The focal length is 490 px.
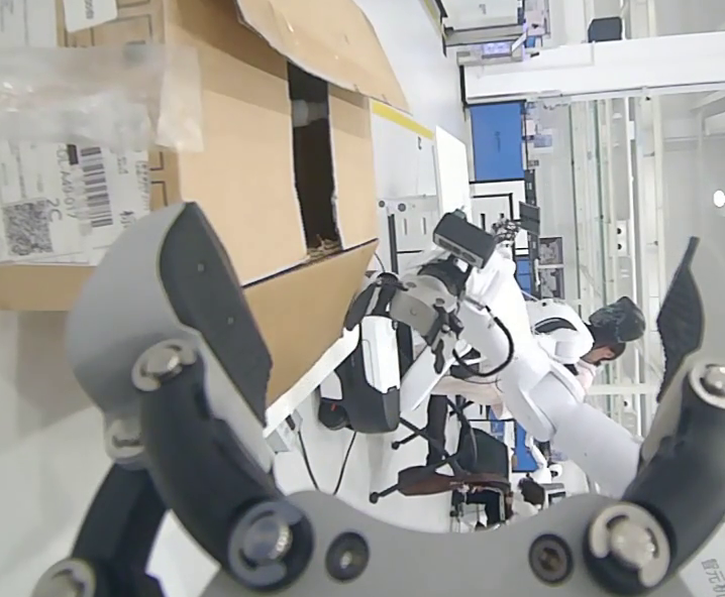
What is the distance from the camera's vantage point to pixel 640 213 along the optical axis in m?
6.139

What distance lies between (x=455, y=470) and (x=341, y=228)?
8.734ft

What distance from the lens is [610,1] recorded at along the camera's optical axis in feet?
17.441

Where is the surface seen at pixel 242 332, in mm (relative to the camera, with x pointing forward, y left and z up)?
(111, 25, -7)

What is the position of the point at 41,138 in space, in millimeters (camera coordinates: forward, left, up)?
(238, 150, 75)

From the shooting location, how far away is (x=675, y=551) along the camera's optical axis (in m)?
0.061

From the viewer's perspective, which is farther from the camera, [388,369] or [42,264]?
[388,369]

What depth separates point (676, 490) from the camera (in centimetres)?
6.7

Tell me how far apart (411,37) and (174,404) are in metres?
4.610

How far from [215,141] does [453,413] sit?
2875mm

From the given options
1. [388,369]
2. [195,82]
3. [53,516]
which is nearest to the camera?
[195,82]

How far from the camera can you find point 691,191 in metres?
5.802

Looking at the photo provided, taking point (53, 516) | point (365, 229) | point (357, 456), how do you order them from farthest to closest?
point (357, 456)
point (365, 229)
point (53, 516)

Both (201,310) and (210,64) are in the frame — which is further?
(210,64)

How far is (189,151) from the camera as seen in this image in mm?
235

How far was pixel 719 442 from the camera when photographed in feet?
0.227

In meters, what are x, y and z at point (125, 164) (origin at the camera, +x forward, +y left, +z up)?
(0.238, 0.111, 0.063)

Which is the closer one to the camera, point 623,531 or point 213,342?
point 623,531

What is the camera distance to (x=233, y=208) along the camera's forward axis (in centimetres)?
27.1

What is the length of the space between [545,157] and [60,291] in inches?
278.53

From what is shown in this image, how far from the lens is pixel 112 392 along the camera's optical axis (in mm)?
93

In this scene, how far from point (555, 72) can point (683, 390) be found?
20.070 ft
